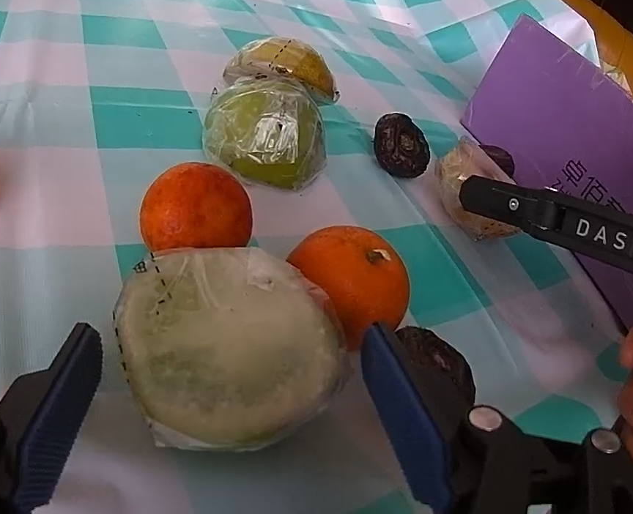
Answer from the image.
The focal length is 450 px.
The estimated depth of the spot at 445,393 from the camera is 3.2 in.
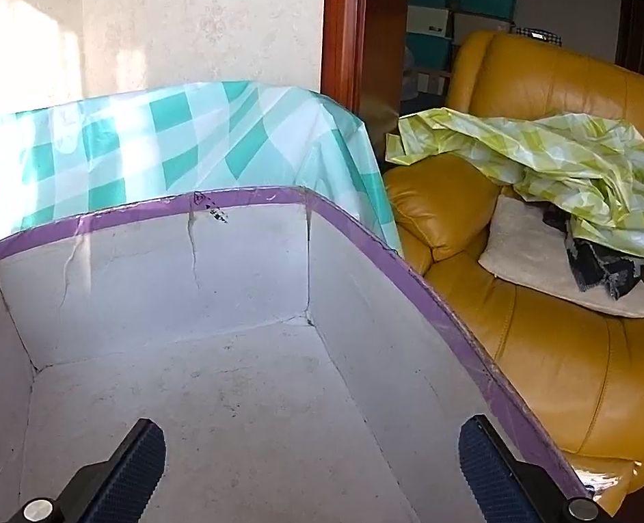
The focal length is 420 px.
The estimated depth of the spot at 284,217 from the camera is 11.9 in.
